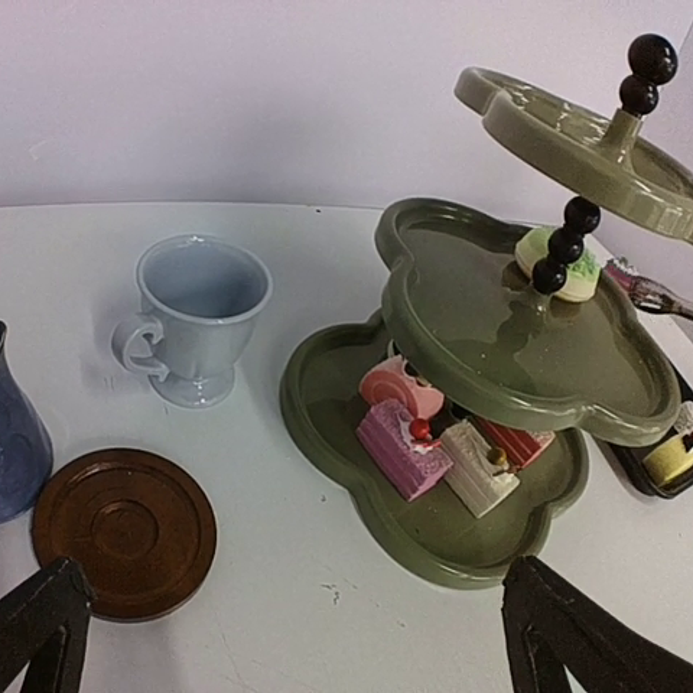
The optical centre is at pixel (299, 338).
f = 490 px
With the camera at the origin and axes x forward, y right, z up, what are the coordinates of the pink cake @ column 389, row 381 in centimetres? (36.2, 6.7, -3.2)
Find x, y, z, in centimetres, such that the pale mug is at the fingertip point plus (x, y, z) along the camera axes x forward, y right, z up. (24.8, -6.6, 8.9)
